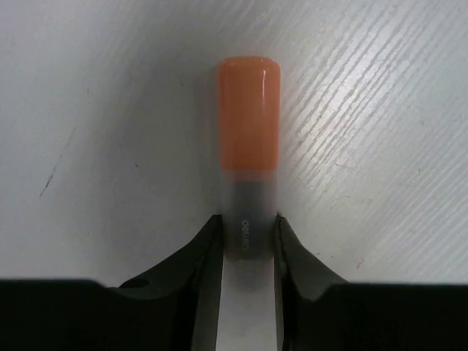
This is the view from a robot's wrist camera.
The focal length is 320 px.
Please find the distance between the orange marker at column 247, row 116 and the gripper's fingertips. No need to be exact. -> approximately 0.05 m
